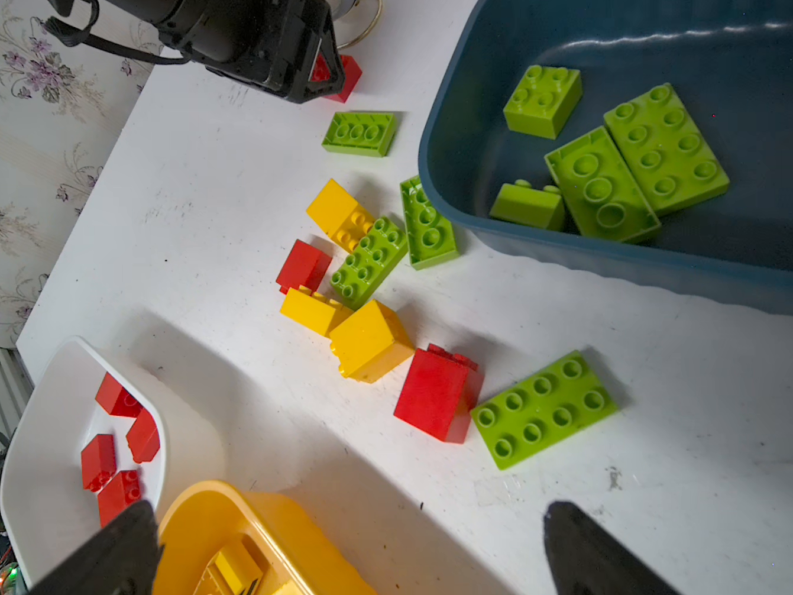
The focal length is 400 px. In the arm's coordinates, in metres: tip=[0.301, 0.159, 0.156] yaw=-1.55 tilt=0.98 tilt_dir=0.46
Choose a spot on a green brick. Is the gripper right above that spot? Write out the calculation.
Green brick: pixel (559, 401)
Spot straight below the gripper: (495, 489)
Offset right in the image ≈ 0.039 m
Offset up in the image ≈ 0.039 m
Image right, in the arm's axes = (cos(yaw), sin(yaw)) = (cos(-1.55), sin(-1.55)) = (0.021, -1.000)
Image up, in the arm's axes = (-sin(yaw), cos(yaw)) = (1.000, 0.021)
Move = offset right × image right + offset up × image up = 0.039 × (0.021, -1.000) + 0.039 × (1.000, 0.021) = (0.040, -0.038) m
New position = tip + move = (0.301, 0.159) + (0.040, -0.038) = (0.341, 0.121) m
Length of the move = √(0.040² + (-0.038)²) = 0.055 m
Lined up (within 0.02 m)? 0.055 ≥ 0.02, so no
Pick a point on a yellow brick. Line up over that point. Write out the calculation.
Yellow brick: pixel (373, 347)
Spot straight below the gripper: (495, 489)
Offset right in the image ≈ -0.053 m
Offset up in the image ≈ 0.074 m
Image right, in the arm's axes = (cos(yaw), sin(yaw)) = (cos(-1.55), sin(-1.55)) = (0.021, -1.000)
Image up, in the arm's axes = (-sin(yaw), cos(yaw)) = (1.000, 0.021)
Move = offset right × image right + offset up × image up = -0.053 × (0.021, -1.000) + 0.074 × (1.000, 0.021) = (0.073, 0.055) m
New position = tip + move = (0.301, 0.159) + (0.073, 0.055) = (0.374, 0.214) m
Length of the move = √(0.073² + 0.055²) = 0.091 m
Lined up before the move (within 0.02 m)? 0.091 ≥ 0.02, so no
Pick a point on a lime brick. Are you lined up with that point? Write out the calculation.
Lime brick: pixel (680, 177)
Spot straight below the gripper: (495, 489)
Offset right in the image ≈ 0.112 m
Offset up in the image ≈ 0.134 m
Image right, in the arm's axes = (cos(yaw), sin(yaw)) = (cos(-1.55), sin(-1.55)) = (0.021, -1.000)
Image up, in the arm's axes = (-sin(yaw), cos(yaw)) = (1.000, 0.021)
Move = offset right × image right + offset up × image up = 0.112 × (0.021, -1.000) + 0.134 × (1.000, 0.021) = (0.136, -0.109) m
New position = tip + move = (0.301, 0.159) + (0.136, -0.109) = (0.437, 0.050) m
Length of the move = √(0.136² + (-0.109)²) = 0.174 m
Lined up (within 0.02 m)? 0.174 ≥ 0.02, so no
